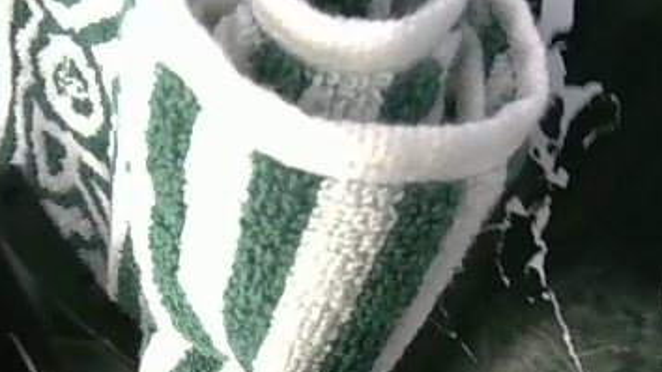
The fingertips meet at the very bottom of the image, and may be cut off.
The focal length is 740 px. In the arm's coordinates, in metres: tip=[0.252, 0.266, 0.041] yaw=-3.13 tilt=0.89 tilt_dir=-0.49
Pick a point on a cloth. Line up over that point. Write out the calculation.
Cloth: pixel (257, 68)
Going straight down, the gripper lands at: (412, 313)
Offset right in the image: about 0.020 m (measured in the arm's xy plane; from this camera angle, the point appears left of the landing spot)
Offset up in the image: about 0.067 m
Image right, in the arm's axes = (cos(yaw), sin(yaw)) = (cos(-3.13), sin(-3.13)) = (-1.000, -0.012)
Image up, in the arm's axes = (-sin(yaw), cos(yaw)) = (0.012, -1.000)
Move = offset right * image right + offset up * image up = 0.020 * (-1.000, -0.012) + 0.067 * (0.012, -1.000) = (-0.019, -0.067) m
Goal = tip + move = (0.252, 0.266) + (-0.019, -0.067) = (0.233, 0.199) m
Length of the move = sqrt((-0.019)^2 + (-0.067)^2) = 0.070 m
Lined up before the move (within 0.02 m)? 0.070 >= 0.02, so no
